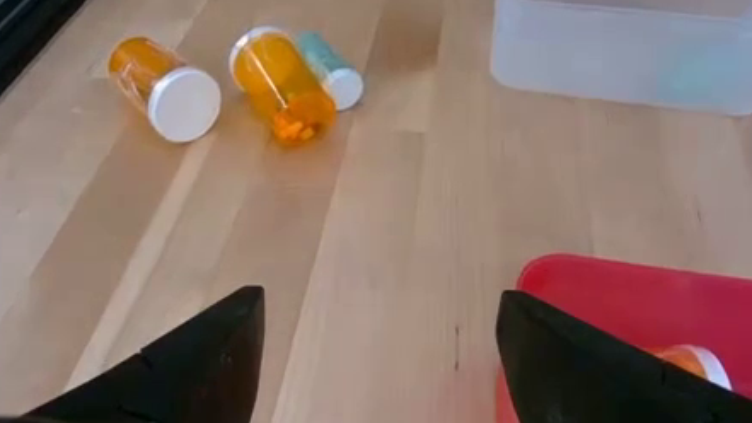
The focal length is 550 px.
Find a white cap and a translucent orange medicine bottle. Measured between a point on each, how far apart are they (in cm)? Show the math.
White cap: at (183, 103), depth ≈ 32.5 cm
Translucent orange medicine bottle: at (278, 81), depth ≈ 33.0 cm
Difference across the image ≈ 5.8 cm
Depth difference = 33.0 − 32.5 = 0.5 cm
Total distance = √(difference across the image² + depth difference²) = √(5.8² + 0.5²) = 5.8 cm
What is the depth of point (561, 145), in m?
0.337
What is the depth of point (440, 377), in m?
0.246
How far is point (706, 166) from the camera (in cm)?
32.6
